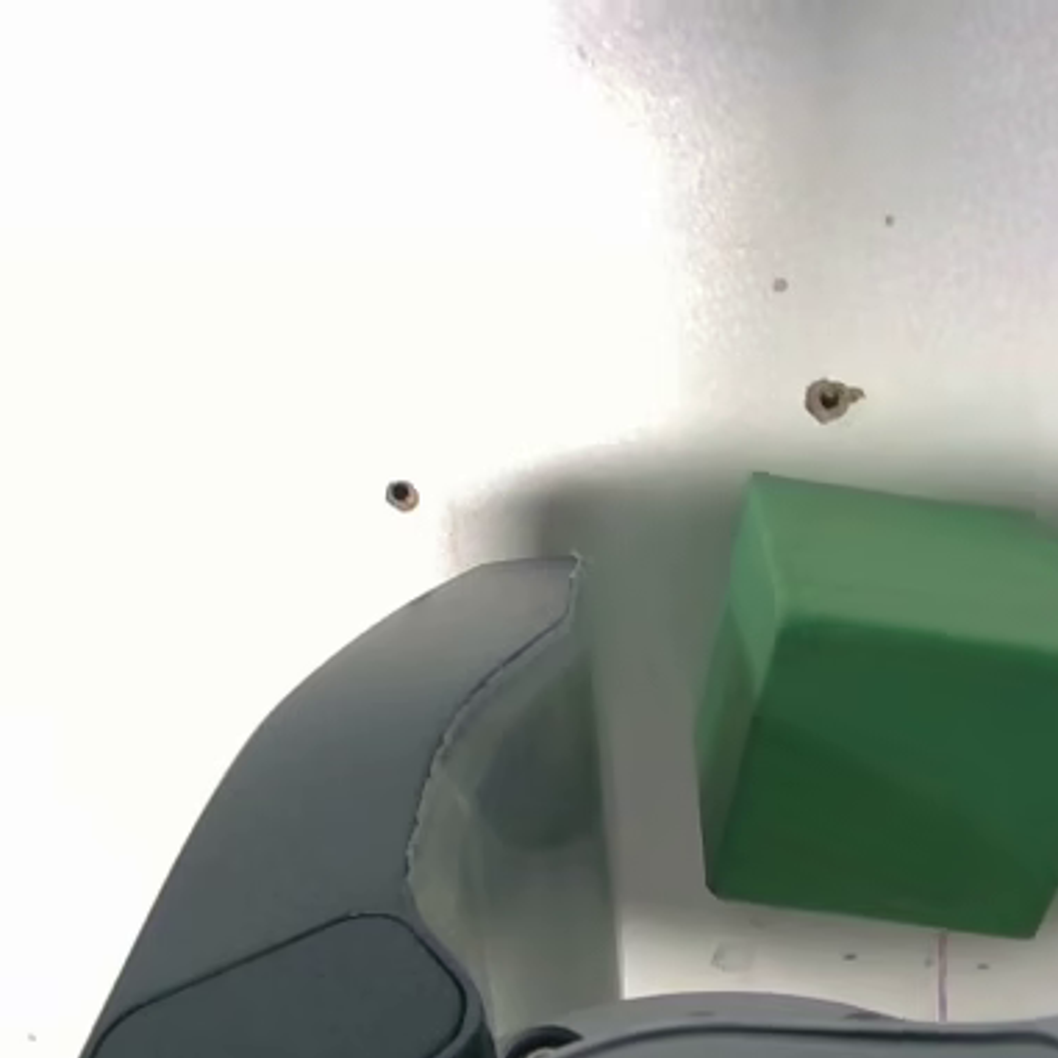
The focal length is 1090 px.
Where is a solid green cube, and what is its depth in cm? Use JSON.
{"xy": [926, 709], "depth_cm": 11.4}
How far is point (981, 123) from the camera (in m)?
0.121
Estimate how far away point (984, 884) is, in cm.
12.4
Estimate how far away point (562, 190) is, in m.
0.127
